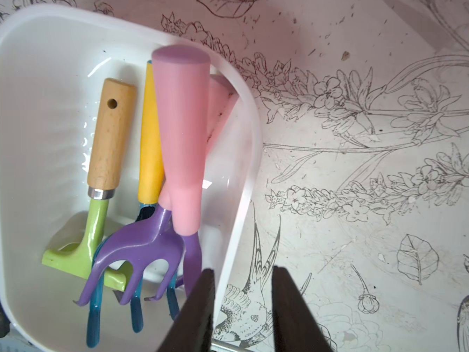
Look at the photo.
So how long's the wooden handle at 120,94?
=> 7.9 cm
Work out how far the wooden handle at 120,94 is from the camera's viewpoint.
=> 17.3 cm
